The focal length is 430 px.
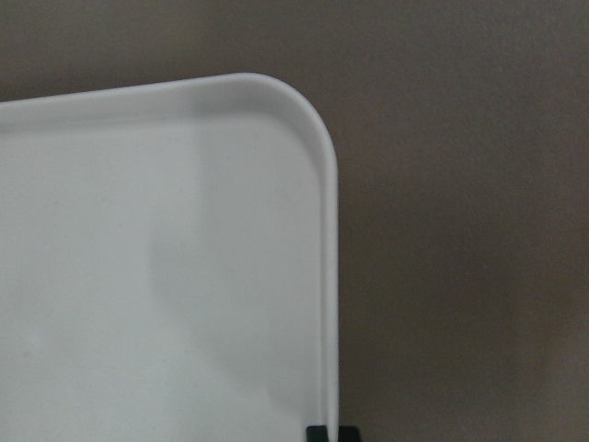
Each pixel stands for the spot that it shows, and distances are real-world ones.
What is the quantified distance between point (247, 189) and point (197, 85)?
47mm

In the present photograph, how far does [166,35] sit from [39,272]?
128mm

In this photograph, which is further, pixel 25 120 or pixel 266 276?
pixel 25 120

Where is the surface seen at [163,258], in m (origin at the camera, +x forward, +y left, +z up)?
(0.187, 0.058, -0.017)

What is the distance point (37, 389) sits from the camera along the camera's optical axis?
8.01 inches

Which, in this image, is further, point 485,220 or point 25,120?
point 25,120

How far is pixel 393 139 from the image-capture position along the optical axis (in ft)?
0.595

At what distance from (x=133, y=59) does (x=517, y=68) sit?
0.174 m

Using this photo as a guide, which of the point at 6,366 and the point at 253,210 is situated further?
the point at 6,366

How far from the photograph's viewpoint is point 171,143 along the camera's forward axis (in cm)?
18.7

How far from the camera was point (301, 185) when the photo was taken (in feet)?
0.573

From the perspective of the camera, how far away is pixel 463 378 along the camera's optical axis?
0.186 meters

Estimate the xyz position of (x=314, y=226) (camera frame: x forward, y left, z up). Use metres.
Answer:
(0.173, -0.008, -0.003)

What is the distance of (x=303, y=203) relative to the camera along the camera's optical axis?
0.174 metres

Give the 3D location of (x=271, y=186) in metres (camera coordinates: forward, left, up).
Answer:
(0.178, 0.010, 0.014)

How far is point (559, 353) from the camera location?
175mm

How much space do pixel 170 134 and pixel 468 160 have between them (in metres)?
0.127

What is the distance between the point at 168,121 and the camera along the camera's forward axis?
7.35 inches

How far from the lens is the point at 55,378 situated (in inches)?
7.88

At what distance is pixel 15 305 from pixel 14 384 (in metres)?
0.039
